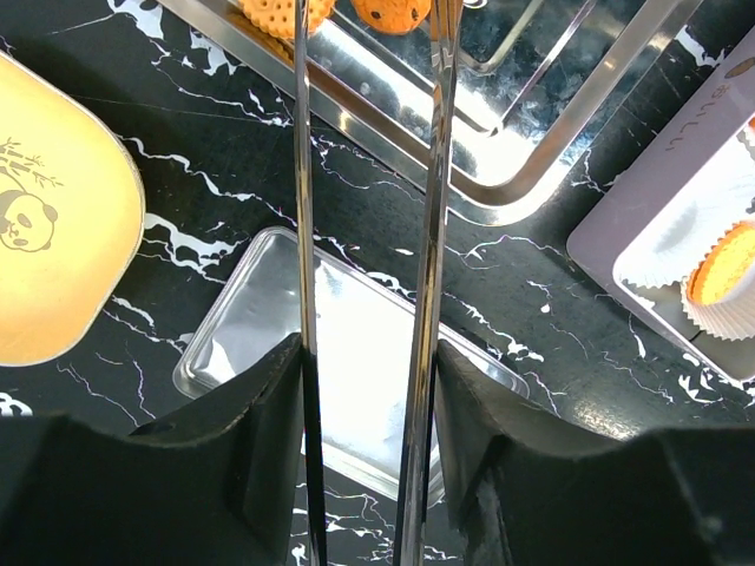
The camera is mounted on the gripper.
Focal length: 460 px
(1) Compared with the paper cup near <714, 201>, which side edge of the frame is the cookie near <405, 18> closer to, left or right? Return JSON.
Solution: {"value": "left"}
(2) If my eyes are on the paper cup near <714, 201> and I'm where the camera is, should I glance right or left to spot the cookie near <405, 18>? Return JSON.
Solution: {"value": "left"}
(3) Which side of the photo is the yellow panda-print dish near <72, 193> on, left or right? Return JSON.
Solution: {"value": "left"}
